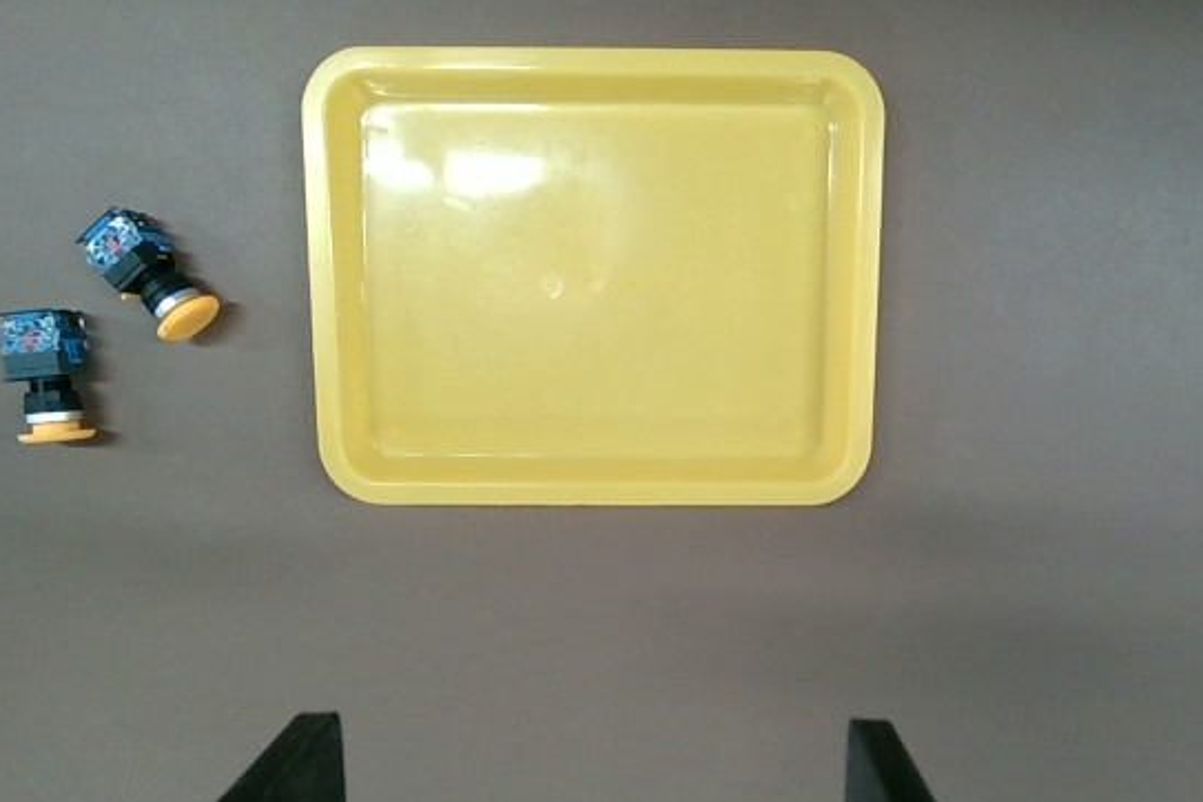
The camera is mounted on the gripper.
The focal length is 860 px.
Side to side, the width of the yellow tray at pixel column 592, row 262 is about 0.336m.
